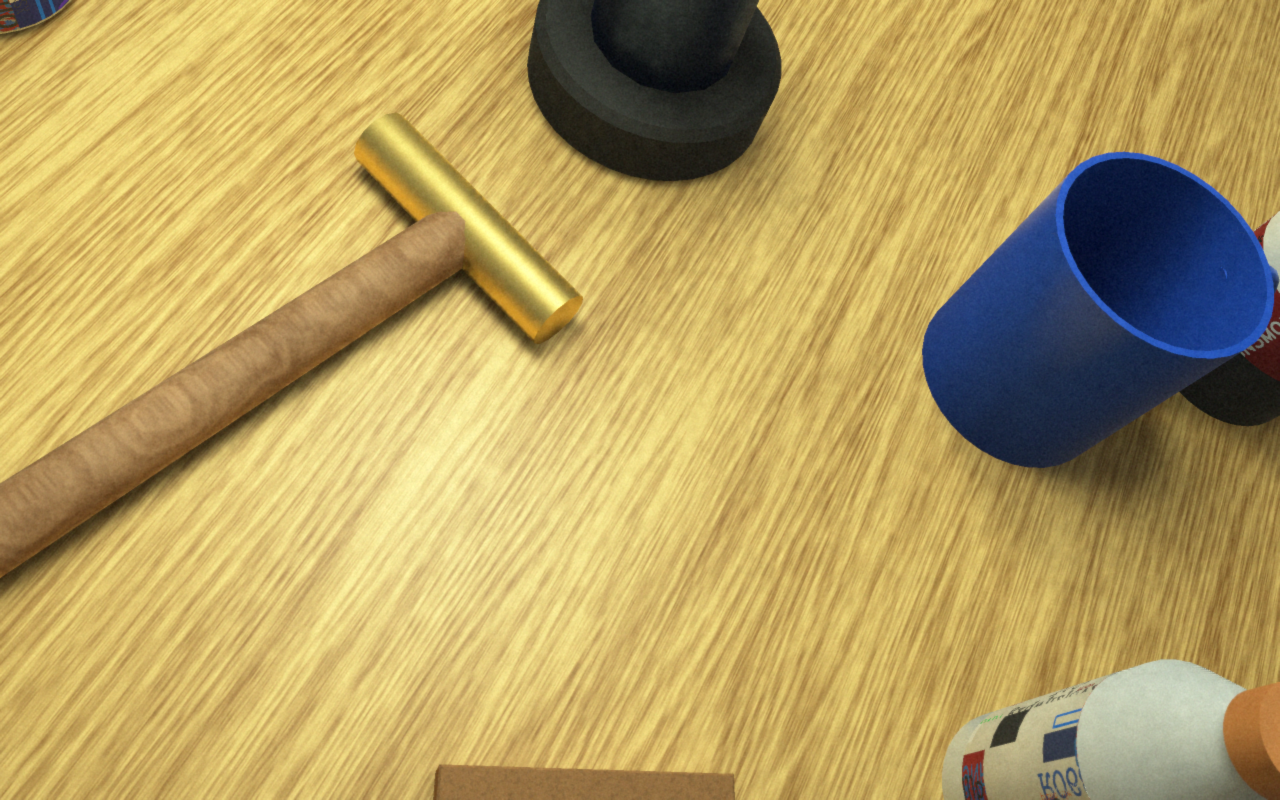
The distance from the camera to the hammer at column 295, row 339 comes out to 379 mm.
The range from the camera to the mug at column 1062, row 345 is 390 mm.
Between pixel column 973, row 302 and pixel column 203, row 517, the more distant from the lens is pixel column 973, row 302.
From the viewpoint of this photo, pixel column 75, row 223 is 405 mm away.
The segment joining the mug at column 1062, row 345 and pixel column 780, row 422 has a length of 114 mm.
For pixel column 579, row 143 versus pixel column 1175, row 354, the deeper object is pixel column 579, row 143.
